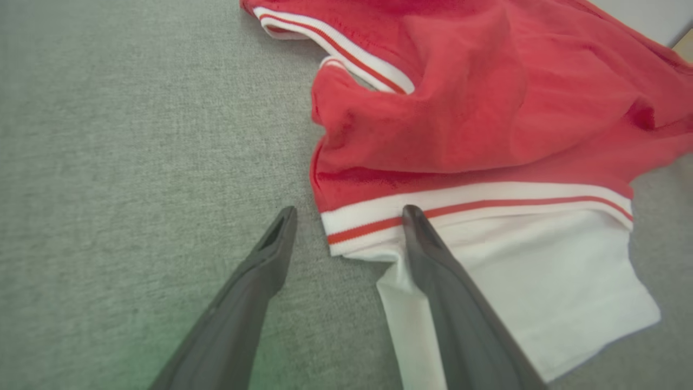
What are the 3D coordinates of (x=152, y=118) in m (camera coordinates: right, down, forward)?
(-0.090, -0.041, 0.118)

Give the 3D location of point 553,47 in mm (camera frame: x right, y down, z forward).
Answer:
(148, -114, 178)

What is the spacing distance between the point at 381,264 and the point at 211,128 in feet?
0.323

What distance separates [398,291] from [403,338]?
0.016 meters

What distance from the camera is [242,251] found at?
0.312 ft

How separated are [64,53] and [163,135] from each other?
0.309 feet

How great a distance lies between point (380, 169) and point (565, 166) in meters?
0.107

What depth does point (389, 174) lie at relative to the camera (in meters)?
0.110

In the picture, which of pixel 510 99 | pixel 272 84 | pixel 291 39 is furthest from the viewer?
pixel 291 39

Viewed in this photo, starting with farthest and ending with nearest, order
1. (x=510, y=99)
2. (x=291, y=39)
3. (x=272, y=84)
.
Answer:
1. (x=291, y=39)
2. (x=272, y=84)
3. (x=510, y=99)

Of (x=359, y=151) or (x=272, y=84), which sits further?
(x=272, y=84)

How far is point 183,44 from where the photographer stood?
0.493 ft

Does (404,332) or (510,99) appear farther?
(510,99)

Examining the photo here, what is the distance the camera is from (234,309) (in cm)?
6.6

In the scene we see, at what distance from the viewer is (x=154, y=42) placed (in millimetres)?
148

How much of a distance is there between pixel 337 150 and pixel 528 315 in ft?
0.324

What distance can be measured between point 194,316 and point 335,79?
0.301 ft

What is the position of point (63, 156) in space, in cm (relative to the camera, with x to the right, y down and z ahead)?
(-11.8, -2.1, 10.1)

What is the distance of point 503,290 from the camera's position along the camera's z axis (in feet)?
0.344

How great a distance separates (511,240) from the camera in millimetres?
109

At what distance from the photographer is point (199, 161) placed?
11.0 centimetres

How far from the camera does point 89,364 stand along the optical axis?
7.3 cm
